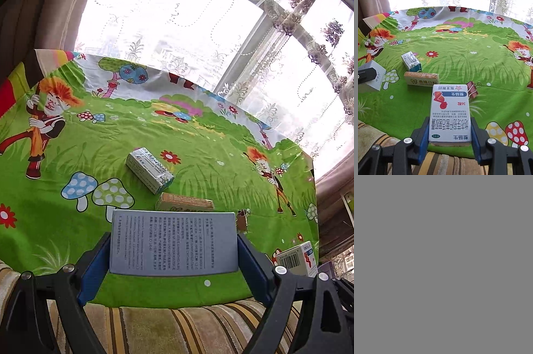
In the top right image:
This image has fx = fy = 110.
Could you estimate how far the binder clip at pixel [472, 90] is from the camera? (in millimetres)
Its depth is about 223 millimetres.
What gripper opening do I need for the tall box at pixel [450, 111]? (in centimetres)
roughly 4.0 centimetres
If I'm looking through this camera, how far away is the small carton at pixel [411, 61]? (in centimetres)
Roughly 27.0 centimetres.
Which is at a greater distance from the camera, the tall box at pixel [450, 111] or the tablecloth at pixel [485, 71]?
The tablecloth is further away.
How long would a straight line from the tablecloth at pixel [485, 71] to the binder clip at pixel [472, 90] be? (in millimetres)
Approximately 84 millimetres.
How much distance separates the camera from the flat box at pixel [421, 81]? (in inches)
I'd estimate 9.4 inches.
